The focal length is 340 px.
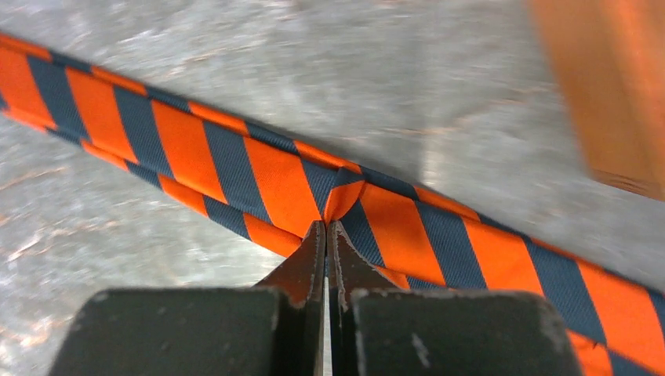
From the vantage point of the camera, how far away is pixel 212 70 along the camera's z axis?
0.175 metres

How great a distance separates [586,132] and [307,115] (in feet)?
0.409

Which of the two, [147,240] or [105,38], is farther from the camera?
[147,240]

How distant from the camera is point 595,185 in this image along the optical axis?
15.5 cm

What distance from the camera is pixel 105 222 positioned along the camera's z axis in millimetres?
207

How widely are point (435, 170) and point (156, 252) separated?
0.553 ft

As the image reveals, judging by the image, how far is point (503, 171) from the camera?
161 millimetres

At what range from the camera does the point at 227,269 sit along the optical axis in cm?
19.8

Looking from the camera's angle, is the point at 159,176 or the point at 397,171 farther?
the point at 159,176

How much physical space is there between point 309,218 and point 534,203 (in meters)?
0.109

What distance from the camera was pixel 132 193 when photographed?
0.199m

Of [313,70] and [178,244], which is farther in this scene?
[178,244]

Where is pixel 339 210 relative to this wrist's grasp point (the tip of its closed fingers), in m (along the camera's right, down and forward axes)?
(0.006, -0.006, 0.016)

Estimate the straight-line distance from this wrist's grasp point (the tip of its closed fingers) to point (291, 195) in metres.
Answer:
0.034

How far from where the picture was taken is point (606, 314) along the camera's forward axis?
0.158 m

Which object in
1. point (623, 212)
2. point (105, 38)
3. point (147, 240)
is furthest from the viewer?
point (147, 240)

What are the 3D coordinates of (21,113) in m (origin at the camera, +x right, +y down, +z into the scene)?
(-0.180, -0.044, 0.196)

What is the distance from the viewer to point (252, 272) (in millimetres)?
195

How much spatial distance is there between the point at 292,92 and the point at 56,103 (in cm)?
13.8

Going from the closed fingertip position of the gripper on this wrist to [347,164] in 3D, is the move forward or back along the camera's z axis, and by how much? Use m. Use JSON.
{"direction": "forward", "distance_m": 0.022}

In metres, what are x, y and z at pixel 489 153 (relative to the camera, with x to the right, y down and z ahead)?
(0.075, -0.017, 0.160)

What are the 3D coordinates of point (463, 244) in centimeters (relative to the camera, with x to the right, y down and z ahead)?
(6.5, 2.7, 16.5)

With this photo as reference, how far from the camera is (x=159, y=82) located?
7.15 inches

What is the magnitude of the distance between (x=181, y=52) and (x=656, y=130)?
7.89 inches

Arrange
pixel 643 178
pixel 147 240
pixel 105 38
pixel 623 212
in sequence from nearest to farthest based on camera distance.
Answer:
1. pixel 643 178
2. pixel 623 212
3. pixel 105 38
4. pixel 147 240

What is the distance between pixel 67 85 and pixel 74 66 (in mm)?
12

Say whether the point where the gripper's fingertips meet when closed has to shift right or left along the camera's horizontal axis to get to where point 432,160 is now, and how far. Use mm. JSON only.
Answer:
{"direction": "right", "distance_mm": 51}
